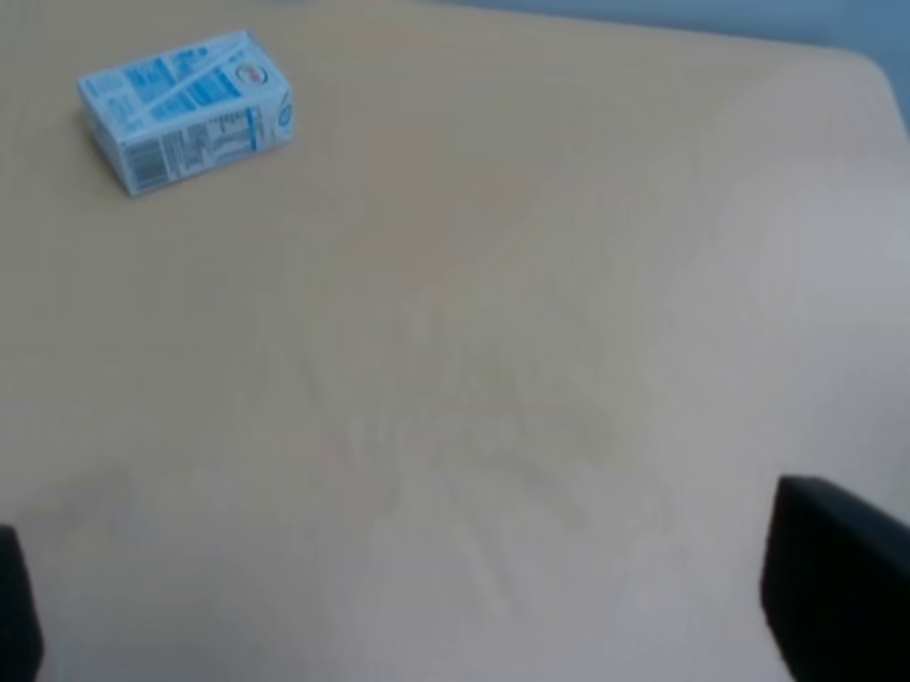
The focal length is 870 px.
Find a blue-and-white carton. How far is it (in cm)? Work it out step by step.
Pixel: (186, 112)
Edge pixels: (96, 141), (284, 75)
Apparent span = √((284 − 96)² + (141 − 75)²) = 199 px
Actual span ≈ 11.1 cm
Distance from the camera = focal length × actual span ÷ apparent span = 870 × 11.1 ÷ 199 = 48.5 cm
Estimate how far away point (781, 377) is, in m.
0.467
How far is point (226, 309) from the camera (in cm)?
45.9
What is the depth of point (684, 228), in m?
0.522
